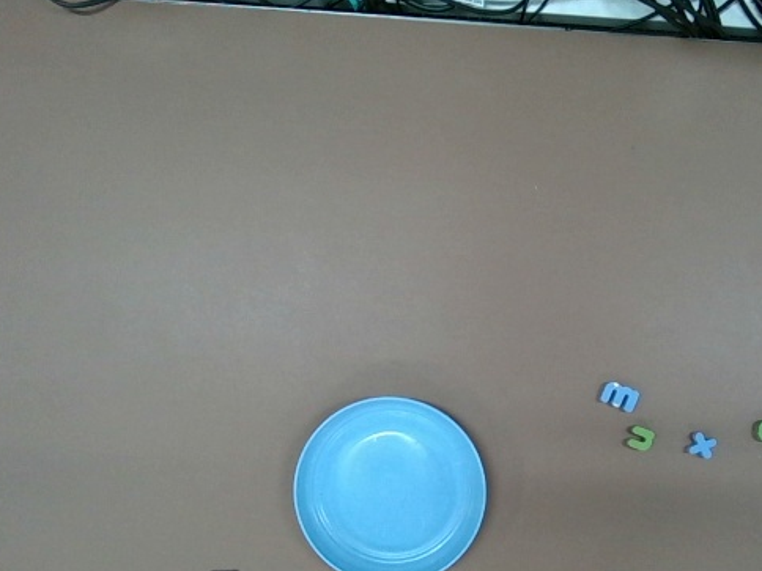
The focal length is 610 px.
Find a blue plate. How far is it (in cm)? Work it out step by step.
Position in the image: (389, 480)
Opposite edges: (295, 491), (485, 491)
Size in the image = 485 - 295 = 190 px
Physical size ≈ 19.9 cm
Depth = focal length × physical size / size in the image = 610 × 19.9 / 190 = 63.9 cm
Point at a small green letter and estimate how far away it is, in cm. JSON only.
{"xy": [641, 441], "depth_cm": 65.3}
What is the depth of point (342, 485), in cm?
65.0
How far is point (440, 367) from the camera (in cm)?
65.2
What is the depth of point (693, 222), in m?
0.648
